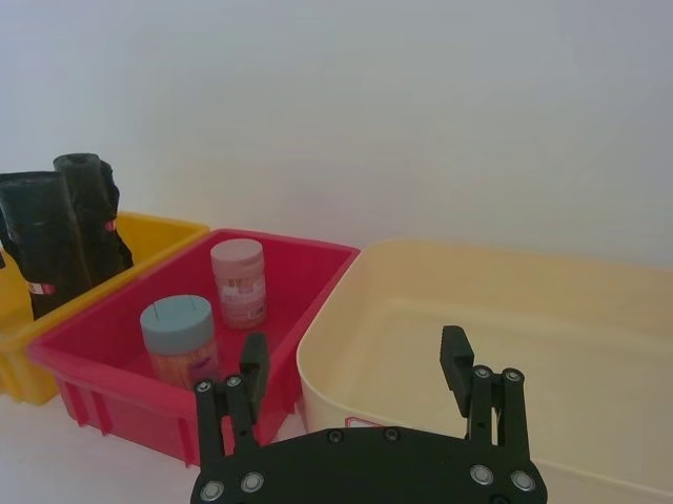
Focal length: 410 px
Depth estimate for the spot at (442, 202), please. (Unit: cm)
47.1cm

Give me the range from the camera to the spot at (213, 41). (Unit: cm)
48.0cm

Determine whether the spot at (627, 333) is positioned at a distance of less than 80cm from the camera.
yes

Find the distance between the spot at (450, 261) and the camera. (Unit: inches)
16.9in

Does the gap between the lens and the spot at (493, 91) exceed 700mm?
no

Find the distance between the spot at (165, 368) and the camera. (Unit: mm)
290mm

